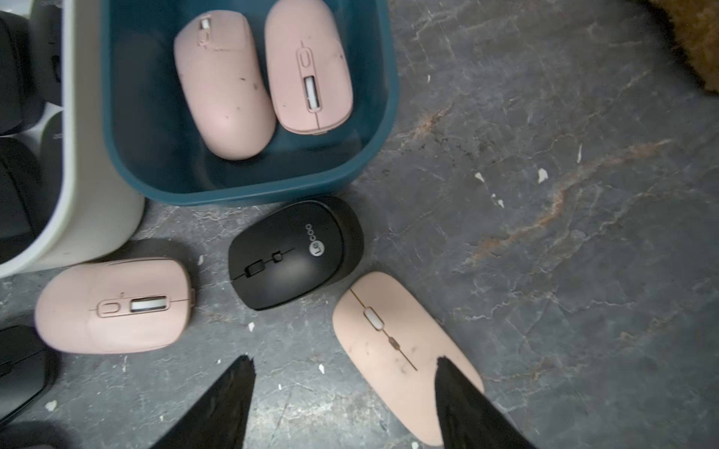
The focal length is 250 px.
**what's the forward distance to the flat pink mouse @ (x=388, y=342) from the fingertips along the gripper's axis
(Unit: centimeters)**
Roughly 4.9 centimeters.

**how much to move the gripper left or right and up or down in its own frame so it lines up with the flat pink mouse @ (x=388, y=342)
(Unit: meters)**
0.026 meters right; 0.045 meters down.

